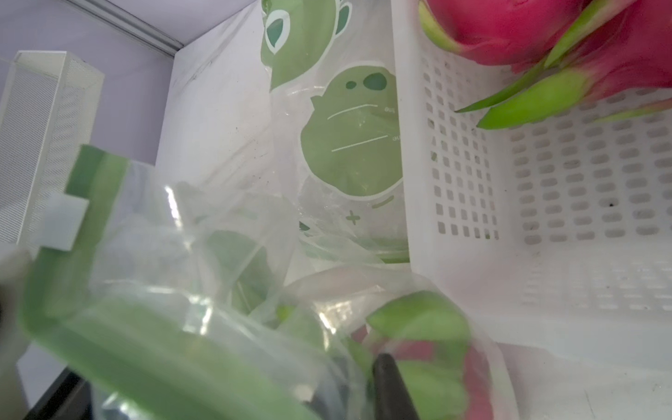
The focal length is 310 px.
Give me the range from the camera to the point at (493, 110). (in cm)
Around 20.5 centimeters.
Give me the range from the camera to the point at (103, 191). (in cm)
Around 10.1 centimeters.
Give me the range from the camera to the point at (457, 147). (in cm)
Around 20.9 centimeters.
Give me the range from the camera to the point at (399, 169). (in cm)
Around 24.0 centimeters.
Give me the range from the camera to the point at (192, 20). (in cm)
Around 65.6 centimeters.
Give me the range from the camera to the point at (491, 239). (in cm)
Around 21.7 centimeters.
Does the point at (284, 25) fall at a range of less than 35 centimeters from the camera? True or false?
true
